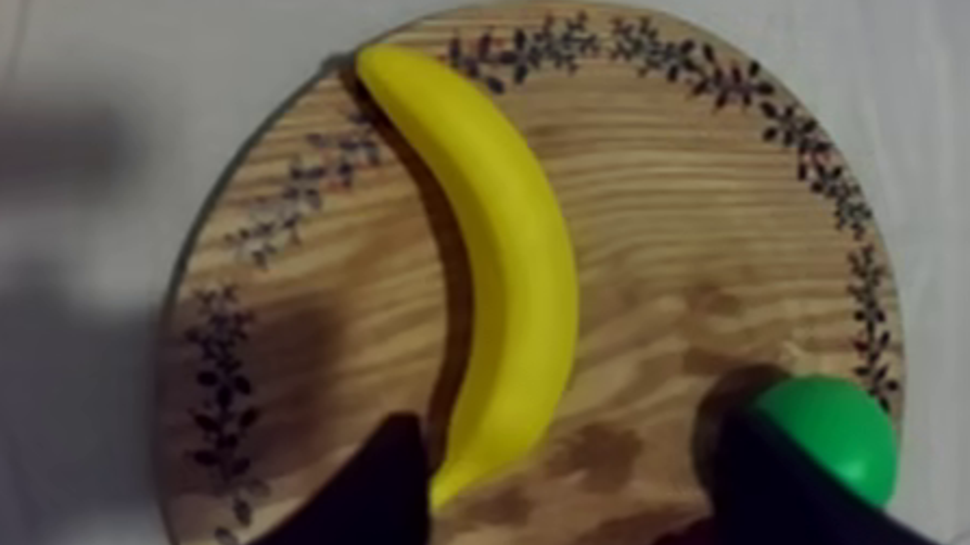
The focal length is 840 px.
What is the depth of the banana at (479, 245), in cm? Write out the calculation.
Physical size ~ 13.2 cm
Edge pixels: (449, 70), (516, 460)
Size in the image = sqrt((516 - 449)**2 + (460 - 70)**2) = 396 px
Depth = focal length * physical size / size in the image = 840 * 13.2 / 396 = 28.0 cm
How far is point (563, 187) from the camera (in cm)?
31.8
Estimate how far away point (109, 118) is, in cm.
25.0
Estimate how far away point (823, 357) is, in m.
0.368
